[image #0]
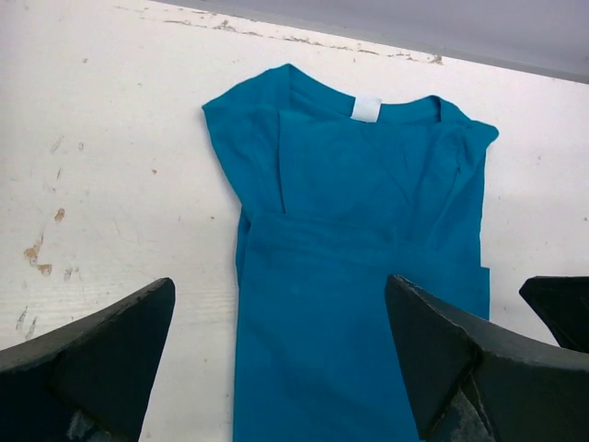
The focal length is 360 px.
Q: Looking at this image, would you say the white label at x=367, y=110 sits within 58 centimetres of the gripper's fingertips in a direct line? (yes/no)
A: yes
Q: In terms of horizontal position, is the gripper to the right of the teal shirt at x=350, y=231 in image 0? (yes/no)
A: no
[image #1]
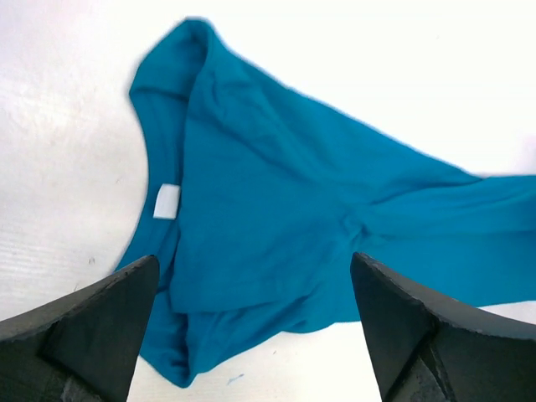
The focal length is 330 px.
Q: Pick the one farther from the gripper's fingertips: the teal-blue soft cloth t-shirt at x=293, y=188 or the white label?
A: teal-blue soft cloth t-shirt
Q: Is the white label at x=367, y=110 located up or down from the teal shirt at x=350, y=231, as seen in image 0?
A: up
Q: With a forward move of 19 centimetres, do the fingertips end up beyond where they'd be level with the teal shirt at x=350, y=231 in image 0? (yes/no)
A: yes
